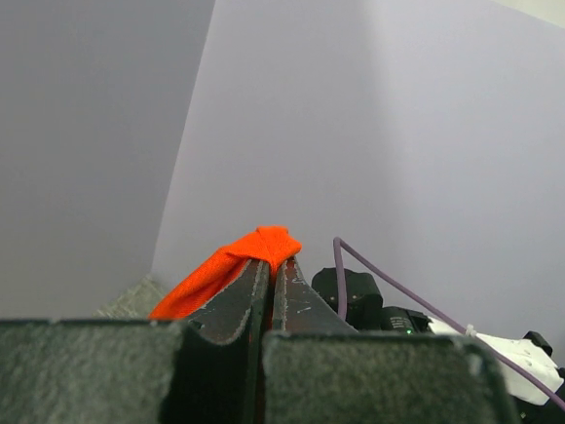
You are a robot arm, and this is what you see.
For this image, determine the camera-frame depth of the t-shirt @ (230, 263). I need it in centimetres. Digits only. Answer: 13.2
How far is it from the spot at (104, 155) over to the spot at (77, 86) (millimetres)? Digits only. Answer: 148
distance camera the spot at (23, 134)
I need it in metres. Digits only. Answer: 0.530
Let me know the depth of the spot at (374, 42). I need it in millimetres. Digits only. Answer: 701
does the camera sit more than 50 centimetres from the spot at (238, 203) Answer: yes
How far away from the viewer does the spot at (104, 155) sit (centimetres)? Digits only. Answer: 69.4
